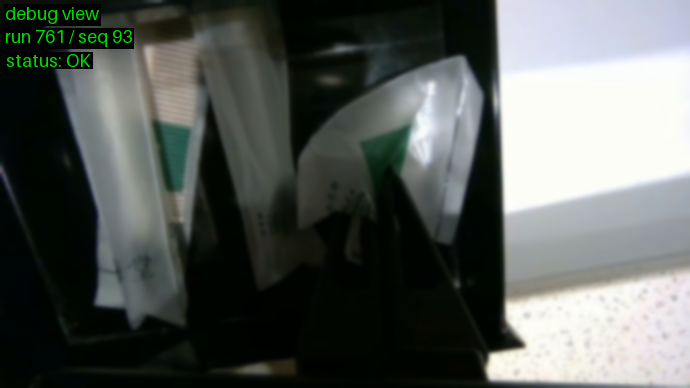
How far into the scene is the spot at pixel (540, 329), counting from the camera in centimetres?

19.3 cm

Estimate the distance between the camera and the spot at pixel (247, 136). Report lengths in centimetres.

14.2 cm

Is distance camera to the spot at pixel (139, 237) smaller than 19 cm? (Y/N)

Y

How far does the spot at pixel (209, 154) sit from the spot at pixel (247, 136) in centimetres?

2.6 cm

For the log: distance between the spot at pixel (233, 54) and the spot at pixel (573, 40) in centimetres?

14.8 cm

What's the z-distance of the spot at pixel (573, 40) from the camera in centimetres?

15.6 cm

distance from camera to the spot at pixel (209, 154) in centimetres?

15.6 cm

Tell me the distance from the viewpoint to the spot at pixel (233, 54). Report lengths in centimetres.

13.6 cm

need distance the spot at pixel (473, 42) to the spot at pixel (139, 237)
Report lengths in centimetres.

16.1 cm

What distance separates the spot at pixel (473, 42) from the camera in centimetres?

14.6 cm

